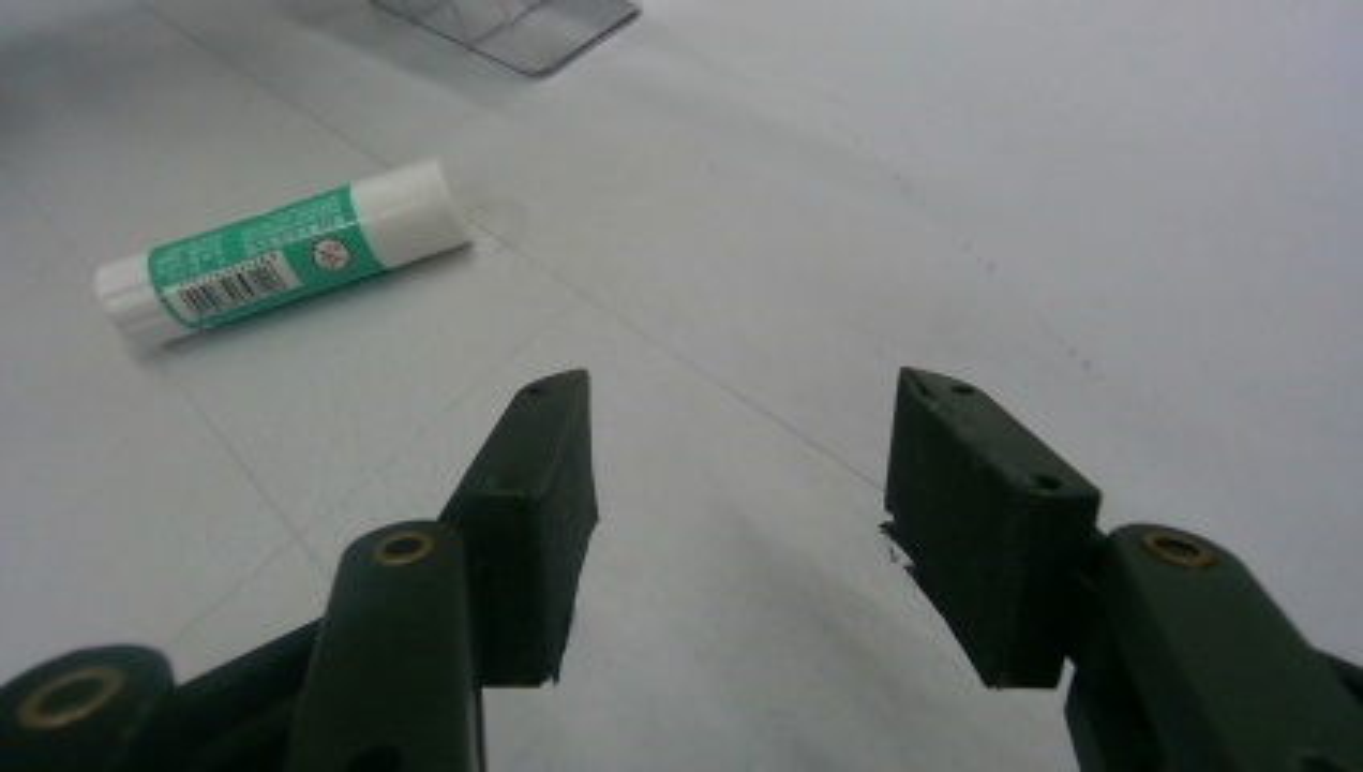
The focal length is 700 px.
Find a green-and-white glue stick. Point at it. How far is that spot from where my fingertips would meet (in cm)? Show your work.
Where the fingertips would meet: pixel (735, 425), depth ≈ 11.2 cm
Green-and-white glue stick: pixel (281, 249), depth ≈ 18.7 cm
Ahead = object depth − fingertip depth = 18.7 − 11.2 = 7.5 cm
Right of the fingertips ≈ -11.6 cm
Down from the fingertips ≈ -4.3 cm
Distance = √(ahead² + right² + down²) = √(7.5² + (-11.6)² + (-4.3)²) = 14.5 cm
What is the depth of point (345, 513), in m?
0.16
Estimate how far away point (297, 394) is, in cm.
18.6
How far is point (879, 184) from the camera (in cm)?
20.4
